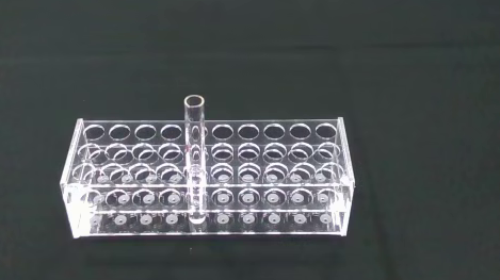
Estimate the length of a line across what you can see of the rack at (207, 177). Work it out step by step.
Actual size: about 25.2 cm
Edge pixels: (64, 166), (352, 165)
Size in the image = sqrt((352 - 64)^2 + (166 - 165)^2) = 288 px
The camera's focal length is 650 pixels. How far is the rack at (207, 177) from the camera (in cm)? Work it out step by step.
Distance = focal length * actual size / size in the image = 650 * 25.2 / 288 = 56.9 cm
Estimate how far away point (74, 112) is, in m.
0.72
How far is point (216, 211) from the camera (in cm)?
58.9
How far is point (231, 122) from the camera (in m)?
0.63
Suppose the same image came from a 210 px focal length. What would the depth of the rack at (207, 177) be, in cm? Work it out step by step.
Distance = focal length * actual size / size in the image = 210 * 25.2 / 288 = 18.4 cm
